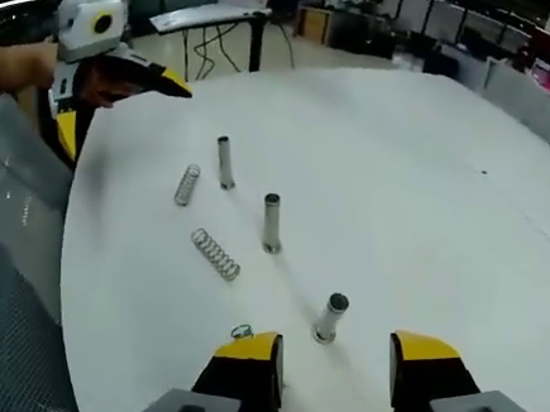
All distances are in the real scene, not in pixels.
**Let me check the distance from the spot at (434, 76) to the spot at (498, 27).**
411.8 centimeters

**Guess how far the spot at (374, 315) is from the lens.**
18.4 centimeters

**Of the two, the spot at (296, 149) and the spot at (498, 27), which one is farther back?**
the spot at (498, 27)

